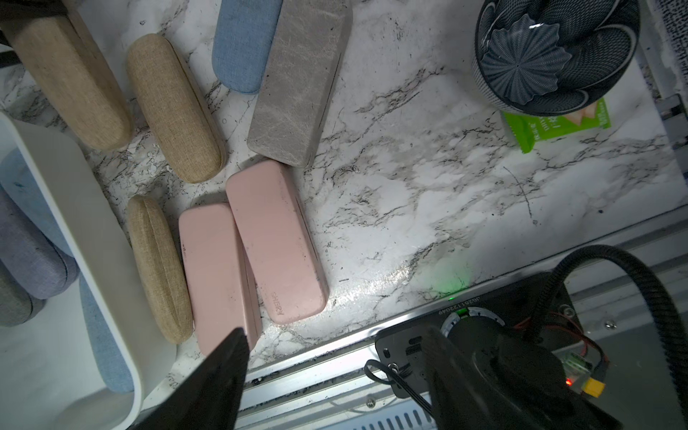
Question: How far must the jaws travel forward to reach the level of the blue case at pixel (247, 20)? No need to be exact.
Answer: 236 mm.

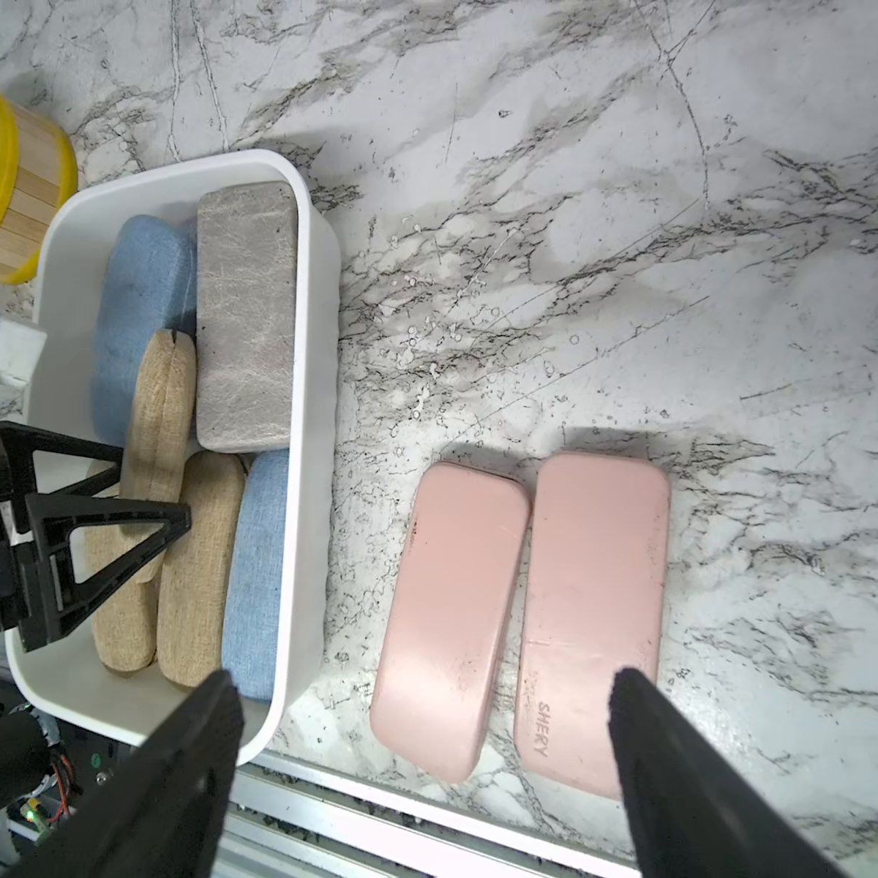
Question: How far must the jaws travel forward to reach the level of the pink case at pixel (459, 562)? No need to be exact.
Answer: 164 mm.

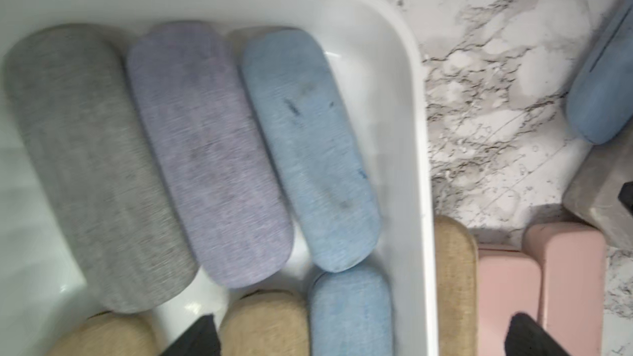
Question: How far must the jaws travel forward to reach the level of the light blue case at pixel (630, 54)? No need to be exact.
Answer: 224 mm.

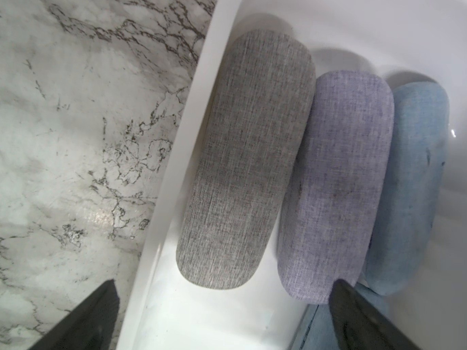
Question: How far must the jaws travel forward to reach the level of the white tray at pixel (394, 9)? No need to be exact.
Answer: 71 mm.

